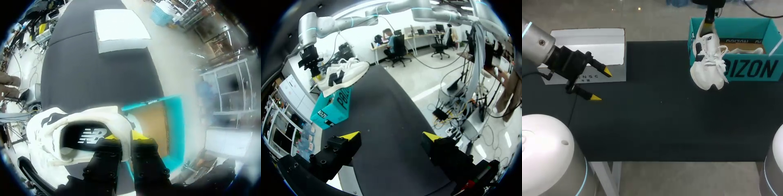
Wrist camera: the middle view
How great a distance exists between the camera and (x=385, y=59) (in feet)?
10.45

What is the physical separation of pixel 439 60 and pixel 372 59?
2409mm

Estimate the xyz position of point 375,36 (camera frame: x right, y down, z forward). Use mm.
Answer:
(-589, -2309, 2444)

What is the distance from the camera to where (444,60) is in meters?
2.15

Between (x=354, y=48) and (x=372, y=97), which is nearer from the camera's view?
(x=372, y=97)

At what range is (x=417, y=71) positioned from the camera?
6.792 ft

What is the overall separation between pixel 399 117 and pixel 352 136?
340mm

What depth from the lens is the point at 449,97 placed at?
0.87 metres

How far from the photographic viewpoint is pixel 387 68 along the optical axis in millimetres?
2632

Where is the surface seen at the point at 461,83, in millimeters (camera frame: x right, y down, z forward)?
(994, -239, 924)

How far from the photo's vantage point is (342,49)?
2.05 metres

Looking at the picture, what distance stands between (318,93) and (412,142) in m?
4.00

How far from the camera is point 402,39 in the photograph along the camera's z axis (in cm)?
184.6

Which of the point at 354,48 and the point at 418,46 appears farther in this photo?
the point at 418,46

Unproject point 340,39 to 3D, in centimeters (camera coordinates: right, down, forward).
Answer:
(-176.5, -210.1, 203.1)

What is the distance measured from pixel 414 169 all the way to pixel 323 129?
0.67 m

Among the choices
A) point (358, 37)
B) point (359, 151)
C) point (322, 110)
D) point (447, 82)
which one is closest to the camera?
point (359, 151)

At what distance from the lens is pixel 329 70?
0.30 metres

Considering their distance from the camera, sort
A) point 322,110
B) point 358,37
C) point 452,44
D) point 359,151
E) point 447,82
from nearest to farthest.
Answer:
1. point 359,151
2. point 322,110
3. point 447,82
4. point 358,37
5. point 452,44

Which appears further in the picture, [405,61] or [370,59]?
[370,59]

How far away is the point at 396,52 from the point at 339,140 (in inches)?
98.29

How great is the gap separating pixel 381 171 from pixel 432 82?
1778mm

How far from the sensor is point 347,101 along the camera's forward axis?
23.11 inches
